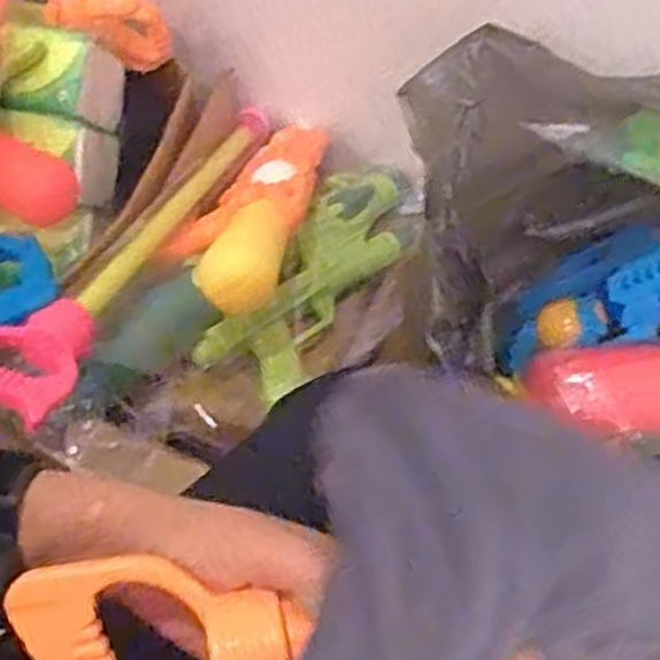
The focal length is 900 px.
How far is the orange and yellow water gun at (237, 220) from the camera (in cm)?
92.3
